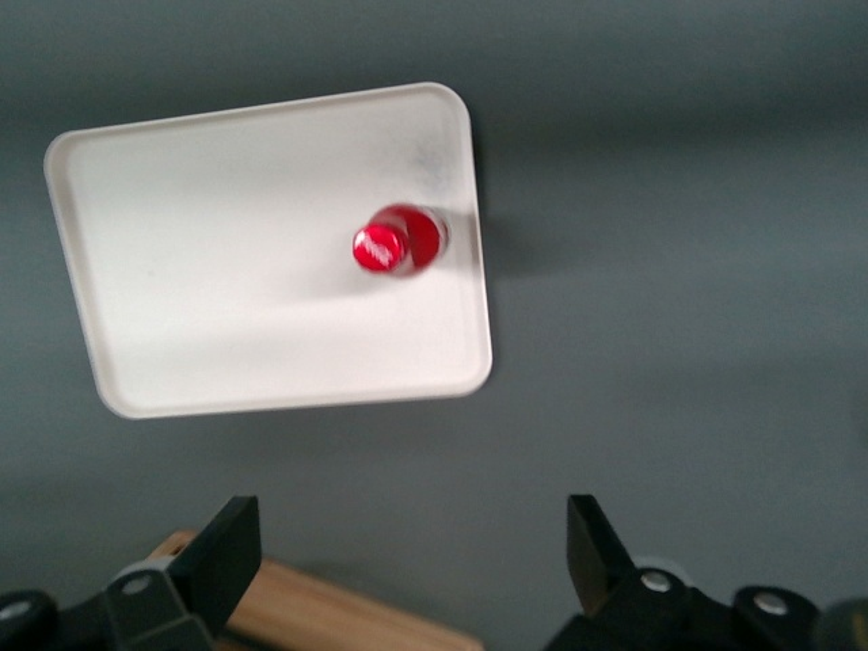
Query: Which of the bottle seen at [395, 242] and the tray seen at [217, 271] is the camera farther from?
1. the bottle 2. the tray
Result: 2.
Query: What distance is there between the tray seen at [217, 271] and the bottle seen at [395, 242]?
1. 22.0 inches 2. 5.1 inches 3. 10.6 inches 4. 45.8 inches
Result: 3.
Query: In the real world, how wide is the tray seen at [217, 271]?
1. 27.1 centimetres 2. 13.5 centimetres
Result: 1.
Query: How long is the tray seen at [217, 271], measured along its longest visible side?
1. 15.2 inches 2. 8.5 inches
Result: 1.
